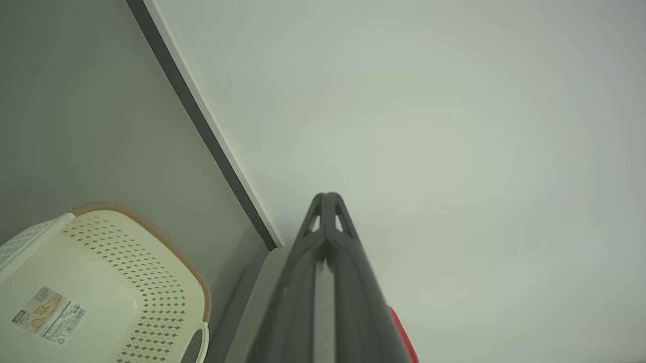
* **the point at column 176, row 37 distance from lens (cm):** 50.2
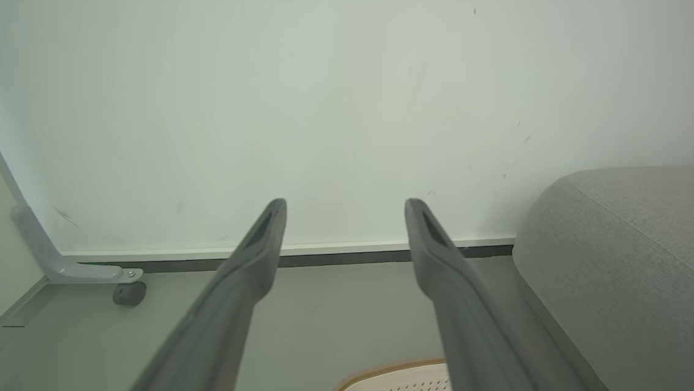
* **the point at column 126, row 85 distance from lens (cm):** 51.6
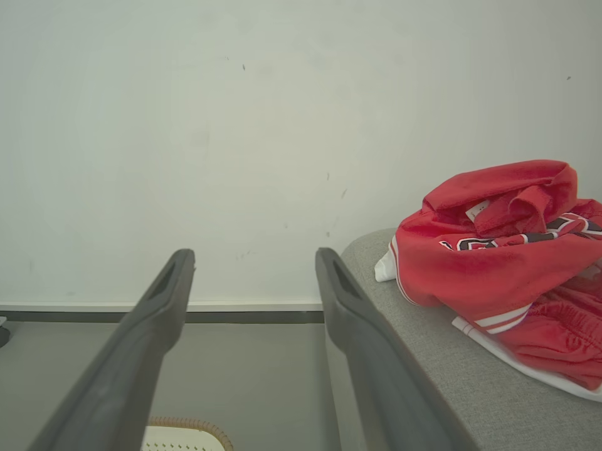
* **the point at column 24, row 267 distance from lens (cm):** 68.0
